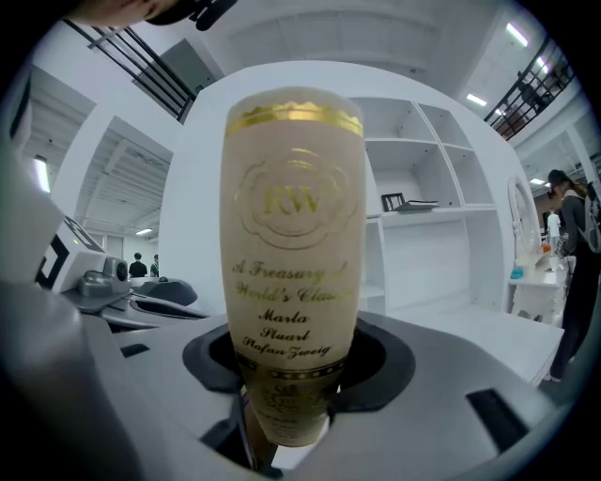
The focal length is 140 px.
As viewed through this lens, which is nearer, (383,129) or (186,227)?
(383,129)

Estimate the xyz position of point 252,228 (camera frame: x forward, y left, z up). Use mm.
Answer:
(43, 15, 3)

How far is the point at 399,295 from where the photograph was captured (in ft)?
1.953

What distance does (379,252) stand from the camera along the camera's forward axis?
444mm

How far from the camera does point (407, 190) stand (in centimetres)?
65.0

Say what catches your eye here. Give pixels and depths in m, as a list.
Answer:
- book (293, 234): 0.043 m

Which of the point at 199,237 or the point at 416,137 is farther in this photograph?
the point at 199,237

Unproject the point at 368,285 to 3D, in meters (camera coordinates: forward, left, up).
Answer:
(0.519, -0.271, -0.185)

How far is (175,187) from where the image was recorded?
101.6 centimetres

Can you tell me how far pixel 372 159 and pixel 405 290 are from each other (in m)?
0.667

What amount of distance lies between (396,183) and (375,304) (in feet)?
2.115

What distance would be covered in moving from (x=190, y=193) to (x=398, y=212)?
1358 millimetres

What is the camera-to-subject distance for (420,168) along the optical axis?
58.1cm

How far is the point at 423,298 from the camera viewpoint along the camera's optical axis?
0.564 metres

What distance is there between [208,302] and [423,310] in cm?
126.2

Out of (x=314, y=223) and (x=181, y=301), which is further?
(x=181, y=301)

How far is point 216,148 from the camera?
3.120 ft

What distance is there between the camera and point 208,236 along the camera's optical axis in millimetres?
845
